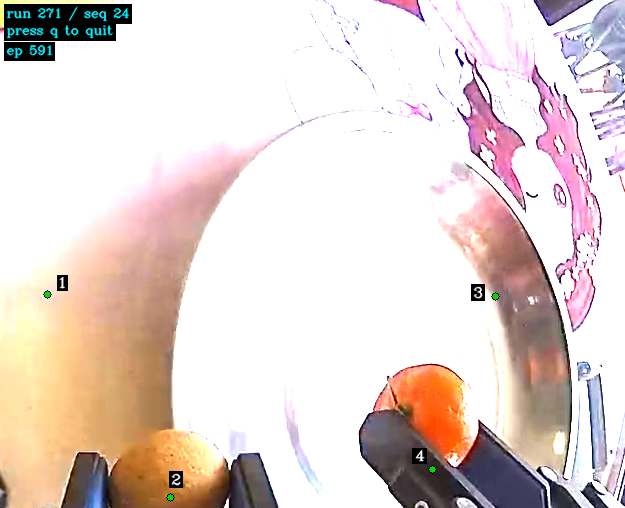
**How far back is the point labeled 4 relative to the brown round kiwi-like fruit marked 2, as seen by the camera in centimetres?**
5.3 cm

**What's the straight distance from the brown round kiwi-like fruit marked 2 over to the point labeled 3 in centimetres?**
24.4 cm

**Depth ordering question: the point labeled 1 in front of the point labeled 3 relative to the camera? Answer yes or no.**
yes

